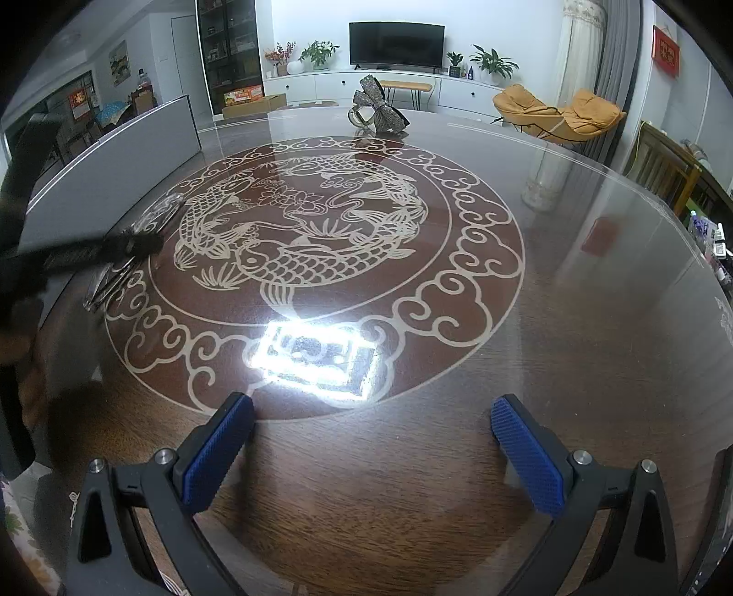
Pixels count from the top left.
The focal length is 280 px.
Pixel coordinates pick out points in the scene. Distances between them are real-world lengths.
Q: Based on this photo, what's the distance between the spot at (589, 353) and the spot at (248, 276)?
A: 21.3 cm
Q: What's the front-to-back distance from the spot at (248, 276) to the spot at (295, 98), relative to the camera?
A: 202.8 cm
Q: what is the distance from camera to the spot at (333, 247) minus the distance to the spot at (589, 353)
A: 5.0 cm
Q: is the spot at (604, 228) closer than 10 cm to the camera
(yes/no)
A: no
Q: Estimate the distance that separates the spot at (535, 244) and the spot at (333, 247).
A: 15.0 cm
